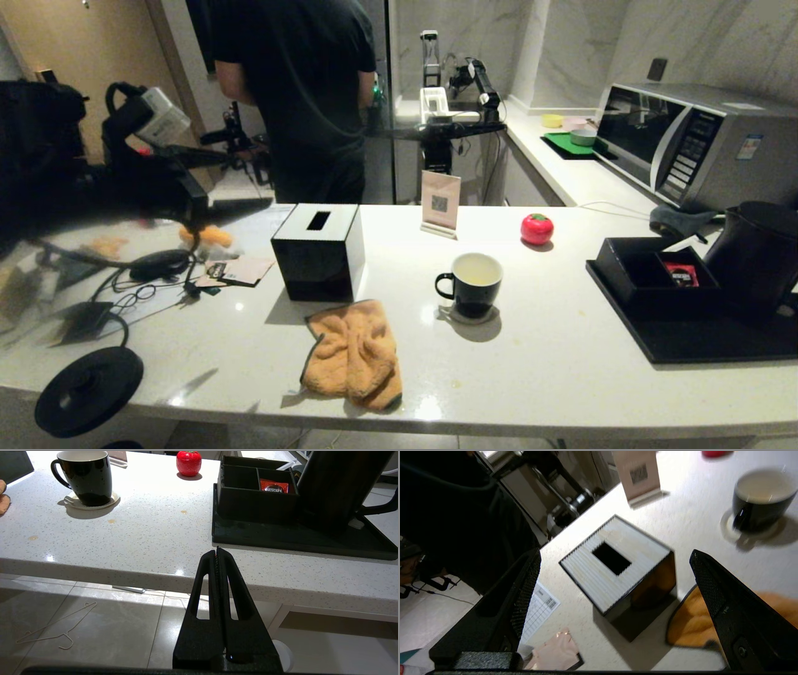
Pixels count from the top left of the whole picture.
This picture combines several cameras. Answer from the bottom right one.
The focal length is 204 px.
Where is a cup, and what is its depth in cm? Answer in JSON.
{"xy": [760, 501], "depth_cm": 34.3}
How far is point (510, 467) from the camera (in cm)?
120.6
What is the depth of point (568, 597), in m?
0.486
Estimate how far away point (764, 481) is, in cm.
37.4
